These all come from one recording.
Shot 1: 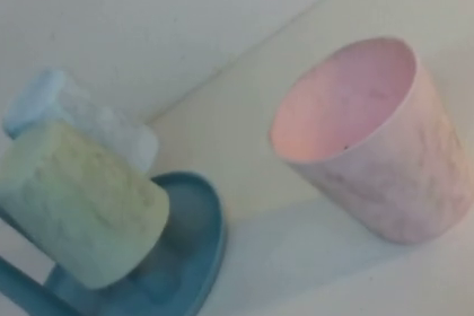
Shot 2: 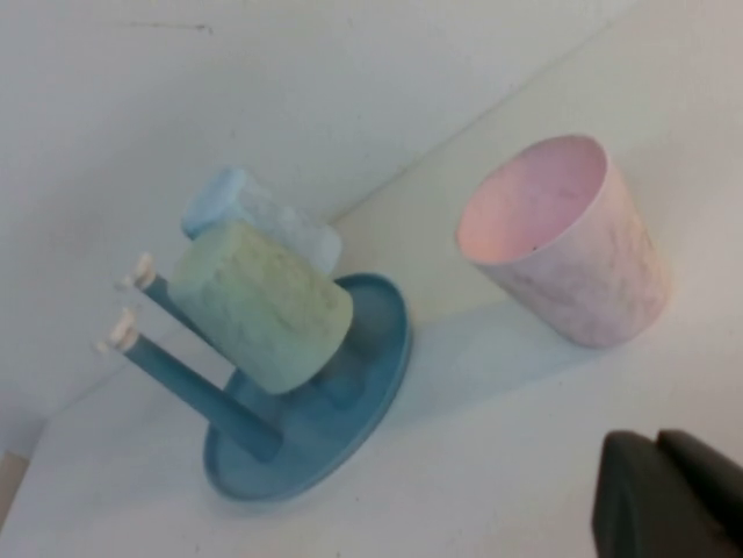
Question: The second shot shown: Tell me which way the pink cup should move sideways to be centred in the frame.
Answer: left

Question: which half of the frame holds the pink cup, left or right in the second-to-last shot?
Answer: right

